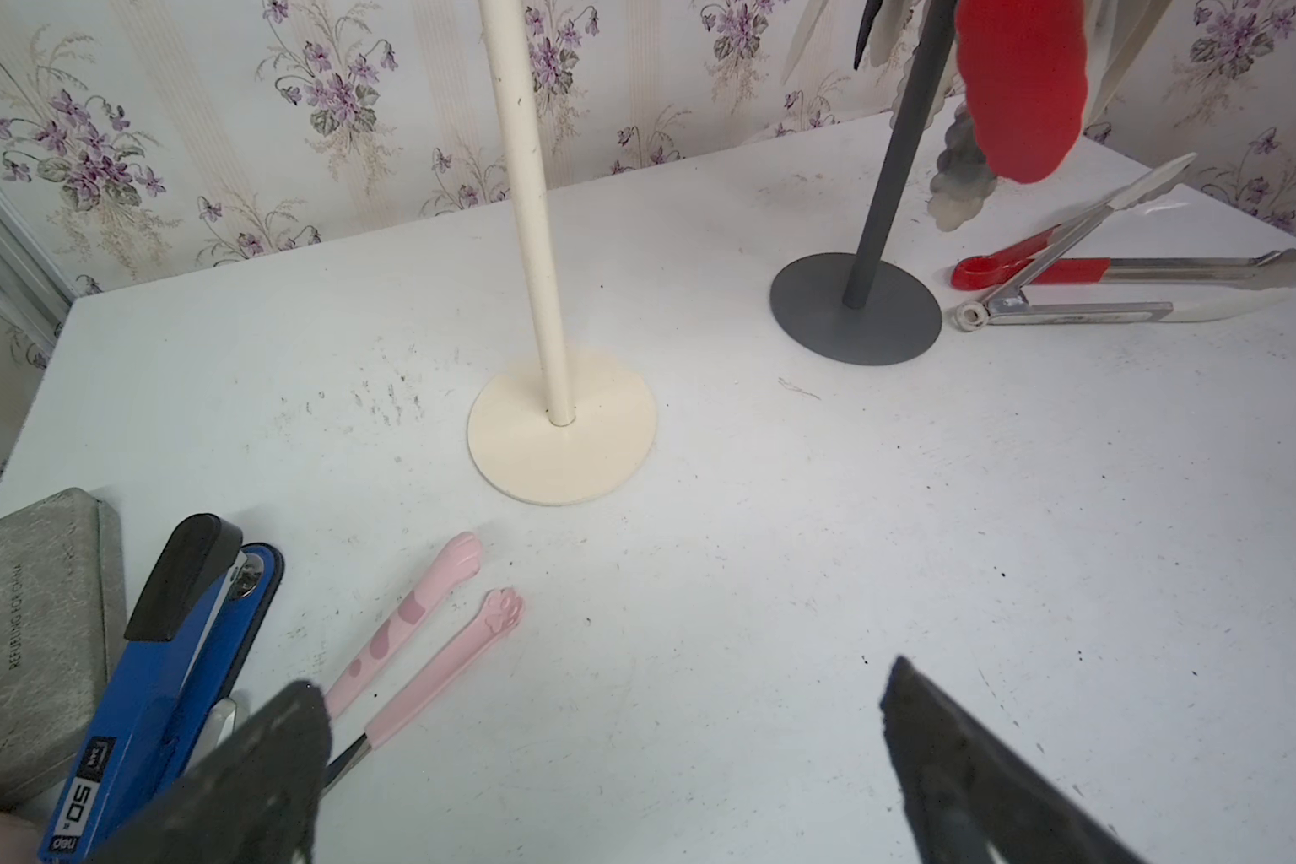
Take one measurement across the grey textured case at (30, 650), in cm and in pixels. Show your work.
Physical size ≈ 16.2 cm
Edges: (19, 803), (42, 500)
Apparent size = √((42 − 19)² + (803 − 500)²) = 304 px
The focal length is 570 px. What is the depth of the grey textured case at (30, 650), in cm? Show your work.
Depth = focal length × physical size / apparent size = 570 × 16.2 / 304 = 30.4 cm
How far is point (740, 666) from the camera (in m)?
0.307
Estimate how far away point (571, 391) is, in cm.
40.0
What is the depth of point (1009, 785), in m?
0.068
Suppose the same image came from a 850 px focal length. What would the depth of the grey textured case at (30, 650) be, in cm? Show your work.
Depth = focal length × physical size / apparent size = 850 × 16.2 / 304 = 45.3 cm
